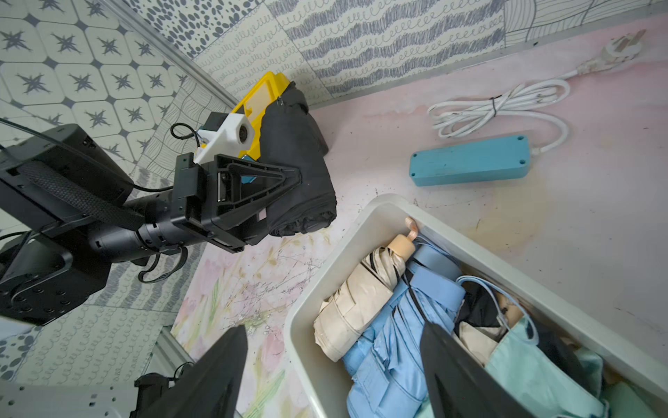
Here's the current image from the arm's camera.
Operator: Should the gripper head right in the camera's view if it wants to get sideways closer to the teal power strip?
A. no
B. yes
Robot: B
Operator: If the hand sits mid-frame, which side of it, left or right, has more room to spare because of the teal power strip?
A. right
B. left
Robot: B
